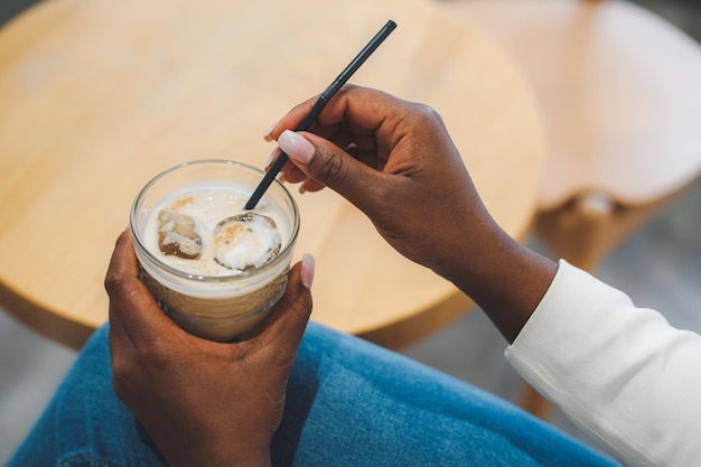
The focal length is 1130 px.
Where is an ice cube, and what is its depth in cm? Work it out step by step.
Pixel: (245, 241)
Opposite edges: (214, 249), (279, 233)
Apparent size = √((279 − 214)² + (249 − 233)²) = 67 px
True size ≈ 3.3 cm
Depth = focal length × true size / apparent size = 1130 × 3.3 / 67 = 55.7 cm
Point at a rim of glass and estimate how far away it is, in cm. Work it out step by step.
Pixel: (201, 276)
Opposite edges: (131, 220), (297, 229)
Apparent size = √((297 − 131)² + (229 − 220)²) = 166 px
True size ≈ 8.1 cm
Depth = focal length × true size / apparent size = 1130 × 8.1 / 166 = 55.1 cm
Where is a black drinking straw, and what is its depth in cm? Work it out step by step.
Pixel: (321, 105)
Opposite edges: (245, 206), (391, 20)
Apparent size = √((391 − 245)² + (206 − 20)²) = 236 px
True size ≈ 12.2 cm
Depth = focal length × true size / apparent size = 1130 × 12.2 / 236 = 58.4 cm
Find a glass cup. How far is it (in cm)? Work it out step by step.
Pixel: (224, 288)
Opposite edges: (195, 162), (231, 339)
Apparent size = √((231 − 195)² + (339 − 162)²) = 181 px
True size ≈ 9.0 cm
Depth = focal length × true size / apparent size = 1130 × 9.0 / 181 = 56.2 cm
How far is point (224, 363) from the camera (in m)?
0.552
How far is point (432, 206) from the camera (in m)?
0.589
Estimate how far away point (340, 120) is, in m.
0.620
